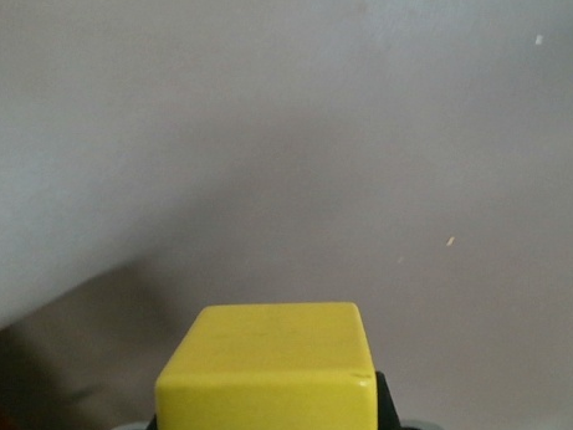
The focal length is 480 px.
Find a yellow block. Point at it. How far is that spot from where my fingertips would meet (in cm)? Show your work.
Where the fingertips would meet: at (282, 394), depth: about 16.4 cm
Yellow block: at (267, 385), depth: about 11.2 cm
Ahead = object depth - fingertip depth = 11.2 - 16.4 = -5.2 cm
Right of the fingertips: about 0.0 cm
Down from the fingertips: about -2.1 cm
Straight-line distance = sqrt(ahead^2 + right^2 + down^2) = sqrt((-5.2)^2 + 0.0^2 + (-2.1)^2) = 5.6 cm
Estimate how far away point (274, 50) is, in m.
0.361
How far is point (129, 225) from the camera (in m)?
0.399
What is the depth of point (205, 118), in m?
0.375
